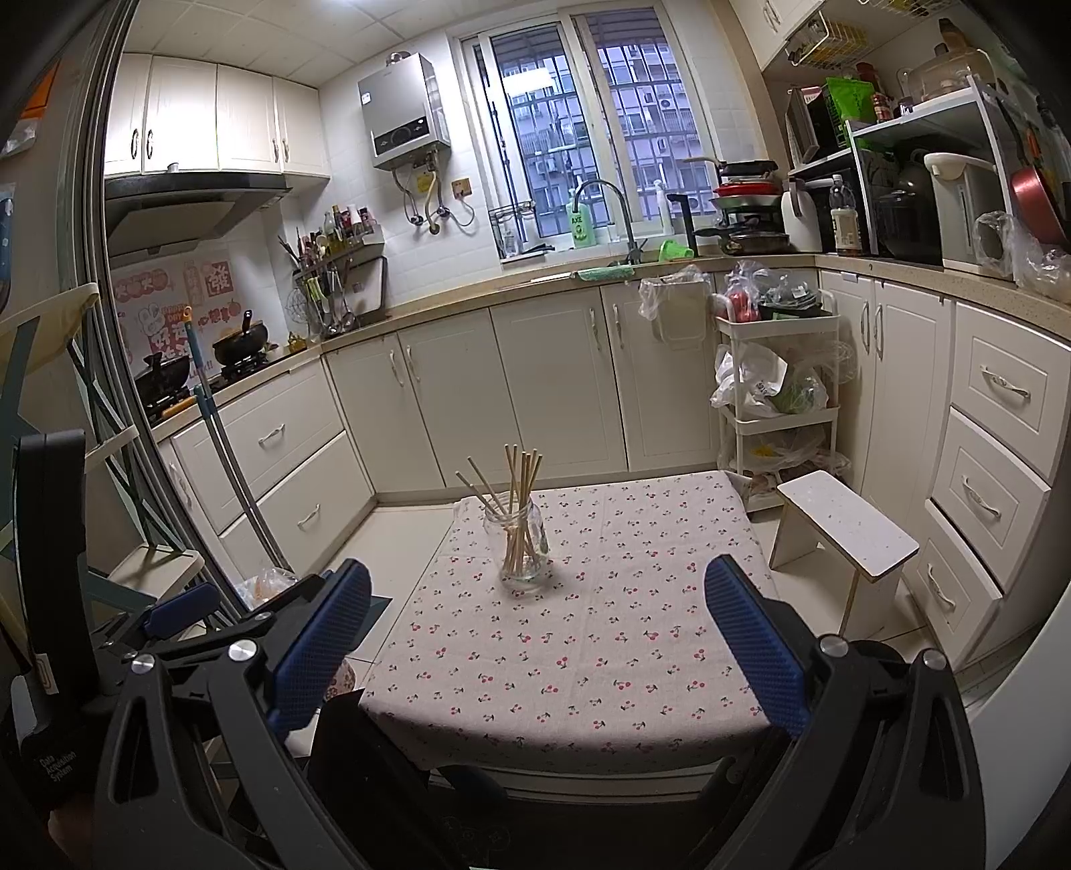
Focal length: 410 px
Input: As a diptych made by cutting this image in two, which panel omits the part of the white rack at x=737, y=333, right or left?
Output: left
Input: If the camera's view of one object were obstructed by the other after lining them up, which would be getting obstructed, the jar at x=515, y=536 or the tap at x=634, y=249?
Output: the tap
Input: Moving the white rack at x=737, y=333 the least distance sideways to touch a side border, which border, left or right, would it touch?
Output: right
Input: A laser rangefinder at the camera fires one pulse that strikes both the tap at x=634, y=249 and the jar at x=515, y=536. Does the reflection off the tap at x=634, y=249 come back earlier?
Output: no
